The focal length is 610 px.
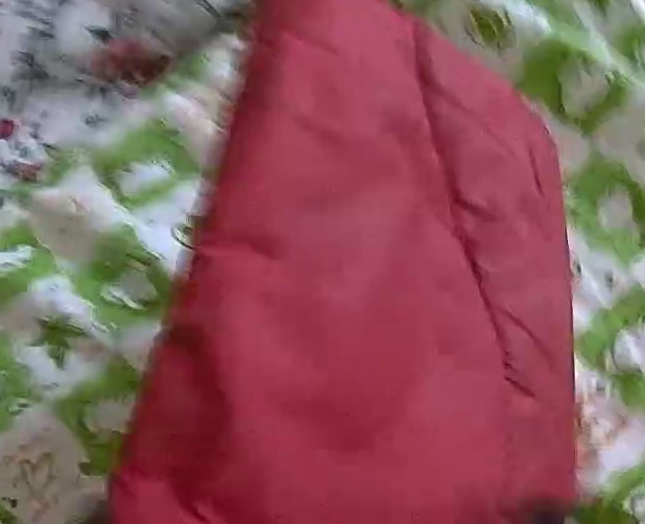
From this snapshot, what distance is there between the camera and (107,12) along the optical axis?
25.3 centimetres

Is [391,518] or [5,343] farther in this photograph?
[5,343]

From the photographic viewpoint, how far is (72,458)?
16.2cm

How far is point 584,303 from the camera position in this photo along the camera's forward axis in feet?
0.497

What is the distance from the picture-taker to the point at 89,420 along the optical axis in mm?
167

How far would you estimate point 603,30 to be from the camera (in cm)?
19.7

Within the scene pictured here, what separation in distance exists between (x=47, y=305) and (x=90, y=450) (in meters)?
0.057

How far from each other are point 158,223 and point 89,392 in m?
0.059

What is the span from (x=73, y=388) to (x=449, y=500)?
12.5 centimetres

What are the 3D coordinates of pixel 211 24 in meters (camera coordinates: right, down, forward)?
(-0.048, -0.106, 0.251)

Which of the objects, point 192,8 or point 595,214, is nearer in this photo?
point 595,214

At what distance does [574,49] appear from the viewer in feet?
0.640

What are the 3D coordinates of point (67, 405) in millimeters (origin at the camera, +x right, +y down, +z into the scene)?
(-79, 43, 172)

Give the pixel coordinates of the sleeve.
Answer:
[362, 351]

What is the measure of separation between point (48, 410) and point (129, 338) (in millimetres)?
35

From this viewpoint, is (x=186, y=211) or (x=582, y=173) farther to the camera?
(x=186, y=211)

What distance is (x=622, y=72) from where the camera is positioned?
187 millimetres

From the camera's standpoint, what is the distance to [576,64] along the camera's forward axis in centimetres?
19.2
